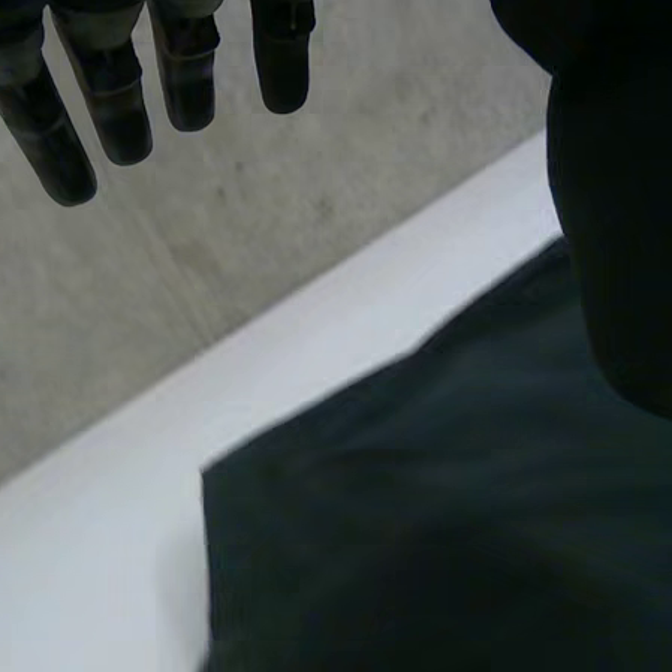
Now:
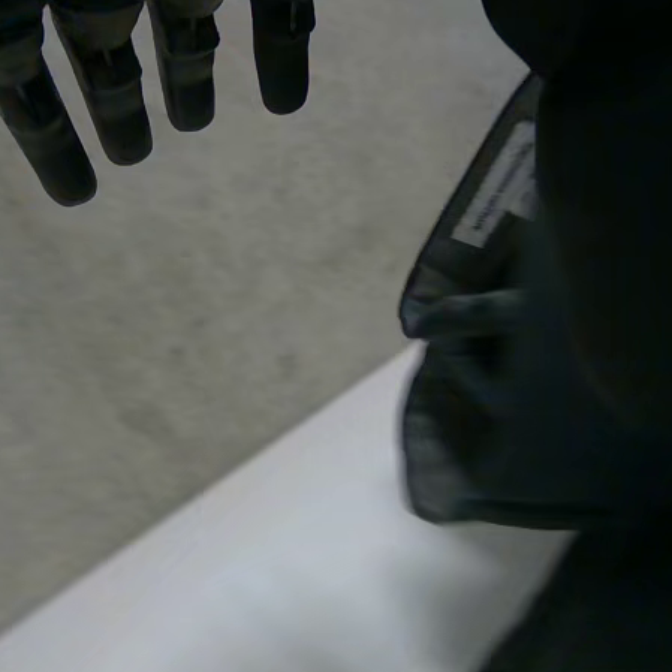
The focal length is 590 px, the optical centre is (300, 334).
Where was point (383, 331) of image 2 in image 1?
[417, 181]
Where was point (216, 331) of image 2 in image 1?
[256, 174]
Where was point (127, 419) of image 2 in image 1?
[176, 254]
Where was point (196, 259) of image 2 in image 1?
[237, 102]
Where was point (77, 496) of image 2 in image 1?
[133, 321]
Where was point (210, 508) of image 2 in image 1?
[253, 333]
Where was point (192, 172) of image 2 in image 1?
[231, 12]
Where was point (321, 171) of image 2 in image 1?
[359, 13]
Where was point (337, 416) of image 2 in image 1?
[370, 257]
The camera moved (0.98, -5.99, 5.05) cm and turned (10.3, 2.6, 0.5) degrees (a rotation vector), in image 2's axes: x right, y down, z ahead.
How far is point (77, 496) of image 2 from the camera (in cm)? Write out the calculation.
Match in image 1: (133, 321)
Lens distortion: small
Corrected for the turn = (133, 321) rotated by (-10.3, -2.6, -0.5) degrees = (102, 430)
Shift in y = 430 - 496 = -66 px
Pixels from centre = 430 - 334 = 96 px
Depth = (focal length × move down - pixels from centre × move ahead) / shift = (590 × (-5.99) - 96 × 5.05) / (-66) = (-3534.1 - 484.8) / (-66) = -4018.9 / (-66) = 60.9 cm
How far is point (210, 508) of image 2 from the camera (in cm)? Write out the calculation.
Match in image 1: (253, 333)
Lens distortion: small
Corrected for the turn = (253, 333) rotated by (-10.3, -2.6, -0.5) degrees = (225, 441)
Shift in y = 441 - 508 = -67 px
Pixels from centre = 441 - 334 = 107 px
Depth = (focal length × move down - pixels from centre × move ahead) / shift = (590 × (-5.99) - 107 × 5.05) / (-67) = (-3534.1 - 540.35) / (-67) = -4074.45 / (-67) = 60.8 cm
